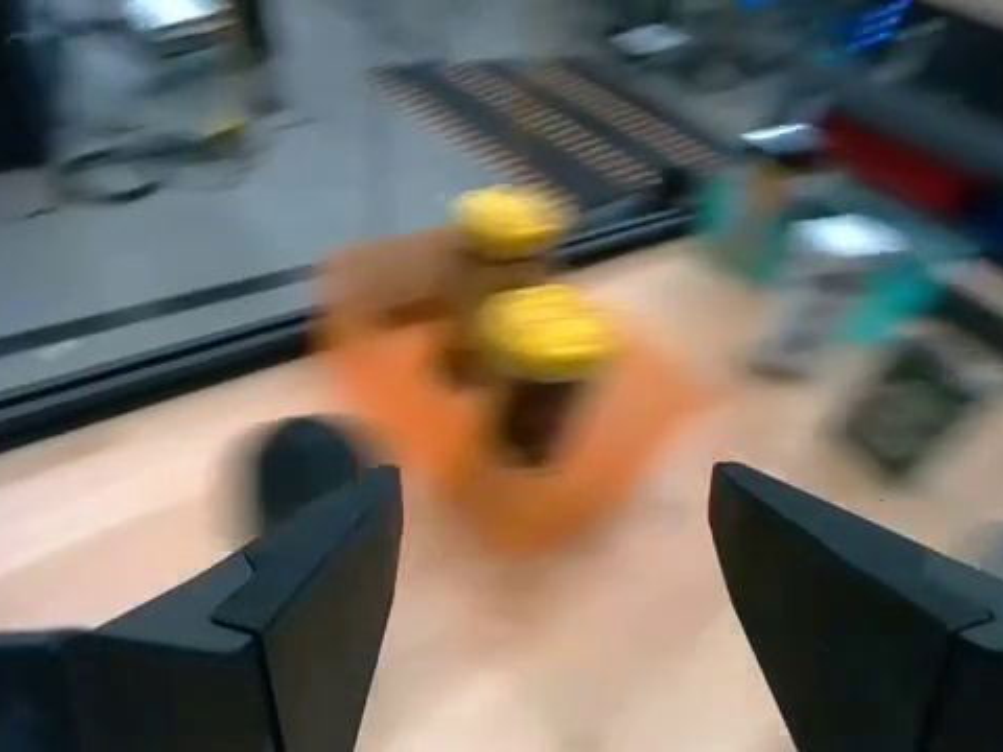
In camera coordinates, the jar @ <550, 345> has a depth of 27.1 cm.
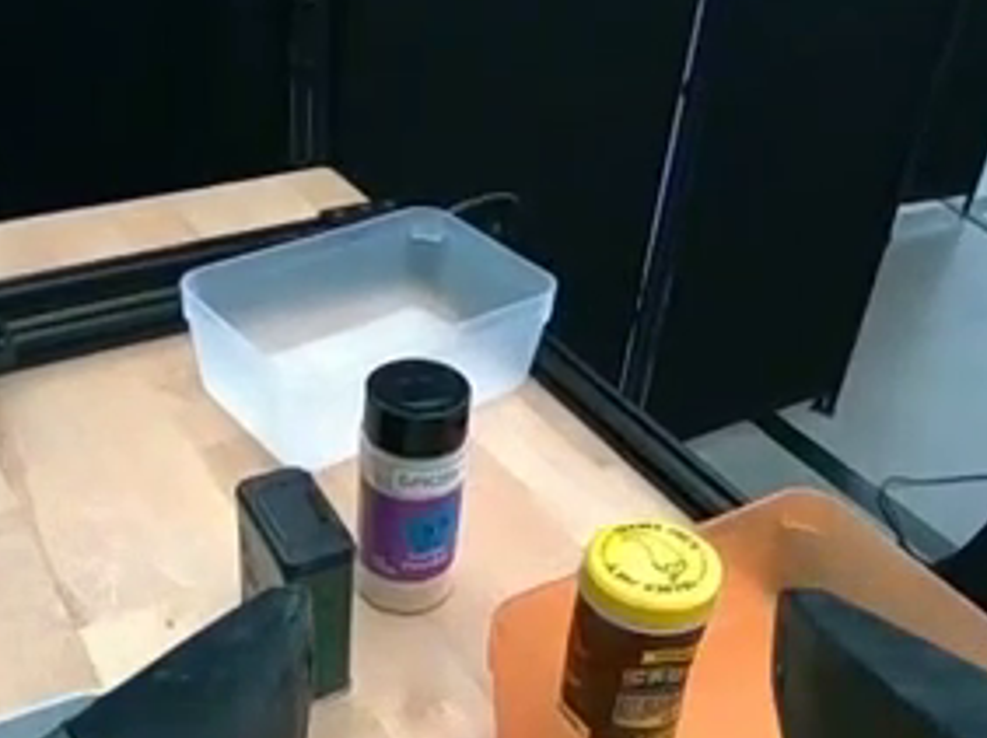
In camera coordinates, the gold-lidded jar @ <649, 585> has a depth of 38.7 cm.
